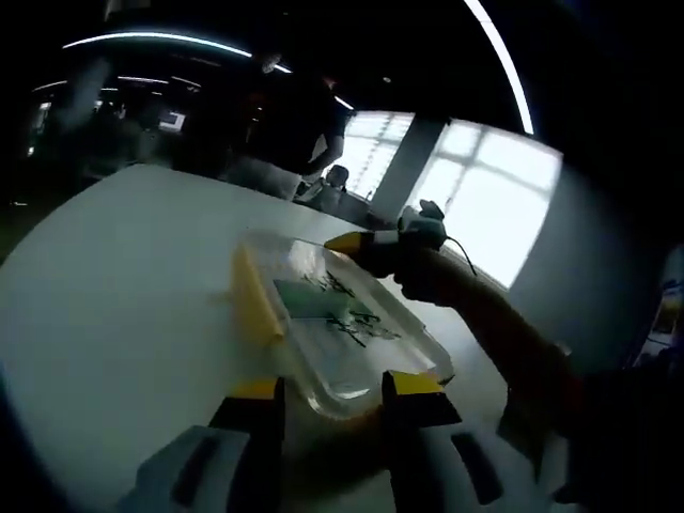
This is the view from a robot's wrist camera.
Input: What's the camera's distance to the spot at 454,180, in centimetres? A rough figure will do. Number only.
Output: 242
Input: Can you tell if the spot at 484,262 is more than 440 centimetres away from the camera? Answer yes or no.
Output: no
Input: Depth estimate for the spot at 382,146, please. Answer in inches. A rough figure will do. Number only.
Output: 135
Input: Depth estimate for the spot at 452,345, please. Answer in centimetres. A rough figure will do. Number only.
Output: 44
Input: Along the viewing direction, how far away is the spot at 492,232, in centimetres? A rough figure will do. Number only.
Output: 202
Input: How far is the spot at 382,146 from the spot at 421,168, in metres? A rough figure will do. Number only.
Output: 1.06
